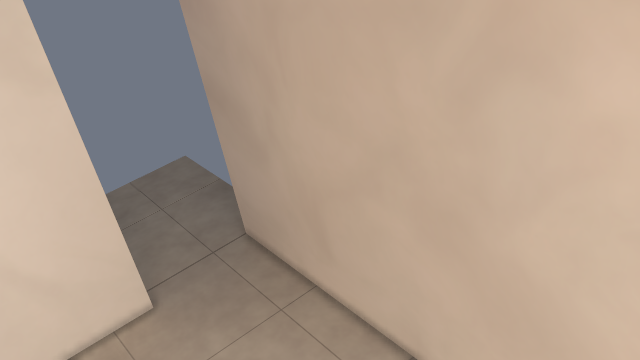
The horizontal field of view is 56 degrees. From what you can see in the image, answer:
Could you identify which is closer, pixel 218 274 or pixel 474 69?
pixel 474 69

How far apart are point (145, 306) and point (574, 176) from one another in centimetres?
154.0

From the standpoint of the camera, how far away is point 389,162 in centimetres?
138.7

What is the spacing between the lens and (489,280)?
4.245 ft

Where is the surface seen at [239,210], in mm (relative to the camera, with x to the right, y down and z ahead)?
(-334, 127, 2513)

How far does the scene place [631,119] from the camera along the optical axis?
0.87 m

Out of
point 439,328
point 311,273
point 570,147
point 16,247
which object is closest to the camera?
point 570,147

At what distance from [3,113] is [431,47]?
1.14m

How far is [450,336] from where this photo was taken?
1.52 metres

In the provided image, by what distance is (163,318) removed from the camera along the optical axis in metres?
2.04

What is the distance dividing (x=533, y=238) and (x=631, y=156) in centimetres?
28.5

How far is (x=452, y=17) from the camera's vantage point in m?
1.04

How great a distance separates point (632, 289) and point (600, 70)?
0.38 m

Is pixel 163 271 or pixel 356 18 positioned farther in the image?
pixel 163 271

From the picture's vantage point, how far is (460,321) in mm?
1454

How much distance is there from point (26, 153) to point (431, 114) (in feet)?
3.68

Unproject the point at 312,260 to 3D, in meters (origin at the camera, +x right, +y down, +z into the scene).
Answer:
(-0.025, 0.263, 1.982)

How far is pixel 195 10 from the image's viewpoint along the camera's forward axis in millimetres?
1824

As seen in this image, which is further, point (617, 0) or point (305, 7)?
point (305, 7)

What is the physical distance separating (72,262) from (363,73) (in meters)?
1.11

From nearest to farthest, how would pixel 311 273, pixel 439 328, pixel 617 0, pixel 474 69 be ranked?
pixel 617 0, pixel 474 69, pixel 439 328, pixel 311 273

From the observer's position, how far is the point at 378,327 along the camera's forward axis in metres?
1.82

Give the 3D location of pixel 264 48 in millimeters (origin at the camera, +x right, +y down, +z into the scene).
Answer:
(-147, -347, 1601)
